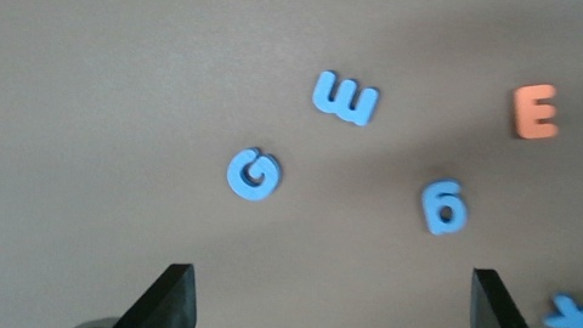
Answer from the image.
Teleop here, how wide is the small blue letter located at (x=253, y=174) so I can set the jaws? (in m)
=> It's about 0.033 m across.
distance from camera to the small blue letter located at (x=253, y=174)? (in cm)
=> The depth is 29.8 cm.
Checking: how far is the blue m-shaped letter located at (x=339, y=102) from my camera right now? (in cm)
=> Maybe 28.8 cm.
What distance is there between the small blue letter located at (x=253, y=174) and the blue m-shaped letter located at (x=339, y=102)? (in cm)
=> That's roughly 7.2 cm.
